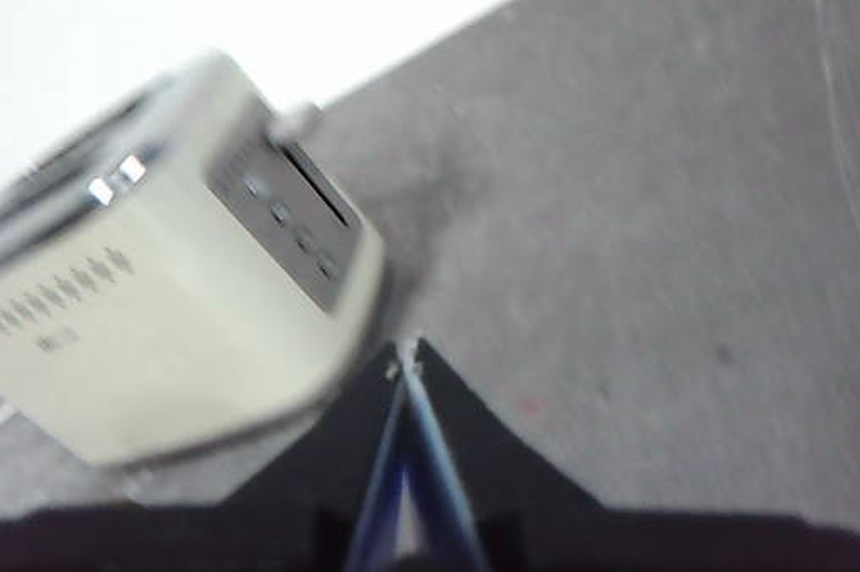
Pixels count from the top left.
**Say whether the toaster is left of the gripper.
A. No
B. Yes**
B. Yes

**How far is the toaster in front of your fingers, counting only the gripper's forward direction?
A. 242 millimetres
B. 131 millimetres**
A. 242 millimetres

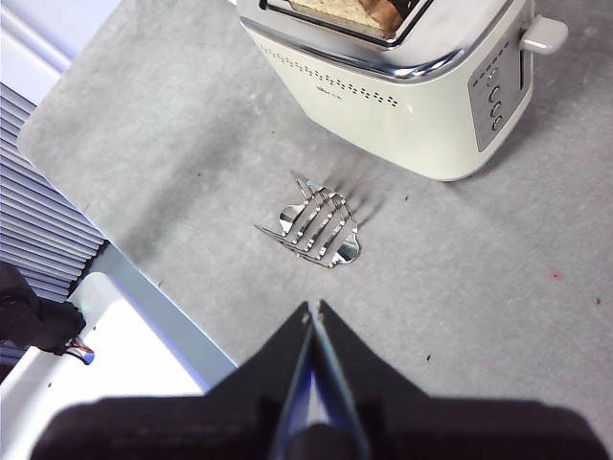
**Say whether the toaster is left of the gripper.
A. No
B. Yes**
A. No

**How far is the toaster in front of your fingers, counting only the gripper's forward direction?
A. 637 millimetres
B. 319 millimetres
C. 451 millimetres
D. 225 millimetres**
D. 225 millimetres

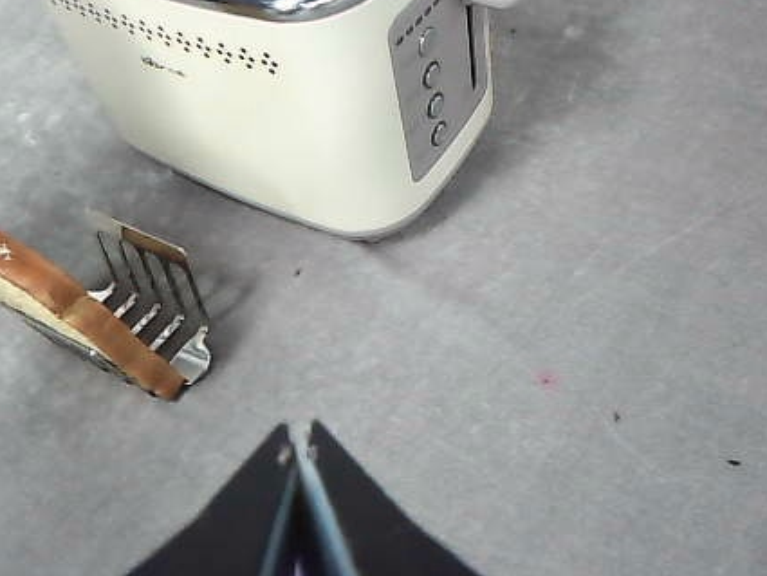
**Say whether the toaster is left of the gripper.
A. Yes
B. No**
A. Yes

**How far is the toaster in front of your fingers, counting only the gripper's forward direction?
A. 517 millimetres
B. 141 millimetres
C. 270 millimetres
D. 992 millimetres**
C. 270 millimetres

